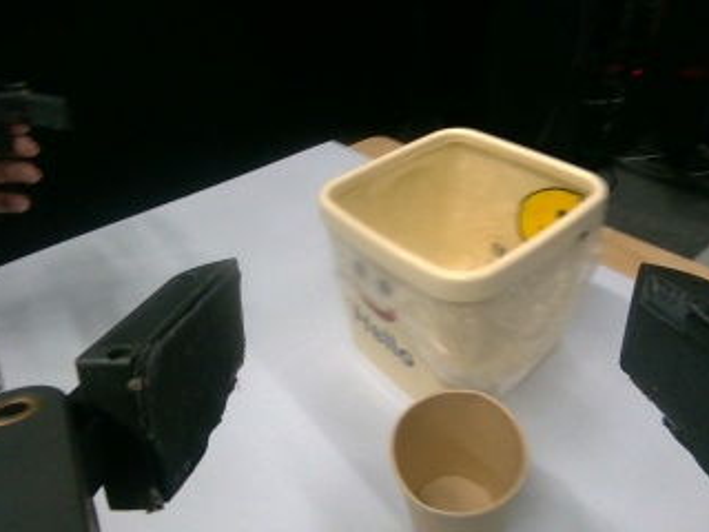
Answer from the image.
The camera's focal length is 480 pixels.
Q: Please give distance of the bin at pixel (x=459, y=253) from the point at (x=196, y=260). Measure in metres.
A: ~0.29 m
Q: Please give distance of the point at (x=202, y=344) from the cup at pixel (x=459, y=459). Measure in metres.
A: ~0.27 m
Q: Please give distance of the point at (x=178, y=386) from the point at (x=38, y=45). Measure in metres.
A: ~0.86 m
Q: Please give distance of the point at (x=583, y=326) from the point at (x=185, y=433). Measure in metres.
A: ~0.41 m
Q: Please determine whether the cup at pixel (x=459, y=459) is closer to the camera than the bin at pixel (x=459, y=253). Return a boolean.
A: True
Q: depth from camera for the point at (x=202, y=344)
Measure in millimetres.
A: ~80 mm
